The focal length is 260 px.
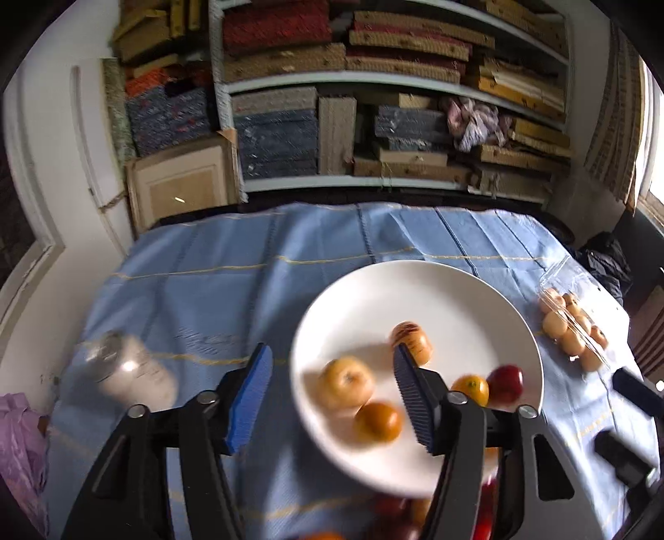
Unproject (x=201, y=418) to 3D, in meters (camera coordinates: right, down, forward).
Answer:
(-0.039, 0.041, 0.061)

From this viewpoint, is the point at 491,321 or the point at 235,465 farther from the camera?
the point at 491,321

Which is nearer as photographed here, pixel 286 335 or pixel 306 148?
pixel 286 335

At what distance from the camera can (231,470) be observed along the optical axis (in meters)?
0.17

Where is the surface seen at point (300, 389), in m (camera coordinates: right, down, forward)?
(-0.027, 0.086, 0.194)

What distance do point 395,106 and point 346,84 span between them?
26.7 centimetres

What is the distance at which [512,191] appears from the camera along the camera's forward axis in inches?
42.40

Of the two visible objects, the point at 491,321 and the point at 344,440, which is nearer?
the point at 344,440

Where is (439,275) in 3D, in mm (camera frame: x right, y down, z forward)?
(132, -9, 297)

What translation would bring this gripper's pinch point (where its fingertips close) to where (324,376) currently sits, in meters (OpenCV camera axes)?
(-0.007, 0.040, 0.064)

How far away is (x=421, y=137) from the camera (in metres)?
1.02

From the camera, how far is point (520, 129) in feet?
2.80

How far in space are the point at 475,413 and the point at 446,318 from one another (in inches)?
9.13

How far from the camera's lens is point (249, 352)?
0.838 feet

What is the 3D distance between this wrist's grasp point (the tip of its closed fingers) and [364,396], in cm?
8.4

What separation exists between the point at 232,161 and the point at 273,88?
0.39 m

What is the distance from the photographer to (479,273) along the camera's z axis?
343 mm

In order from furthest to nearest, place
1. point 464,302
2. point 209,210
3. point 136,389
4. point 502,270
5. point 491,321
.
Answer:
point 209,210 > point 502,270 > point 464,302 > point 491,321 > point 136,389

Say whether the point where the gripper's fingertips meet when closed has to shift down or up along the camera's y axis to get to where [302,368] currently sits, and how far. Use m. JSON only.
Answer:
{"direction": "down", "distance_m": 0.039}

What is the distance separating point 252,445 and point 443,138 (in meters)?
1.33

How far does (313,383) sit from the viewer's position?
208 mm

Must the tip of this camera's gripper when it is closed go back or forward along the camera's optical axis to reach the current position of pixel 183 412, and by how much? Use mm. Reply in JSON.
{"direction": "back", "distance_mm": 68}

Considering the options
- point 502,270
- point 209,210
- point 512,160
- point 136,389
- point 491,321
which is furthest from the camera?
point 512,160

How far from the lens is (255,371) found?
9.3 centimetres

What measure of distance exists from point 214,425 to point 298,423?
15.1cm

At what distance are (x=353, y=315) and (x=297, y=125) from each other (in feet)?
3.51

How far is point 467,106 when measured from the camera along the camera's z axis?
2.939ft
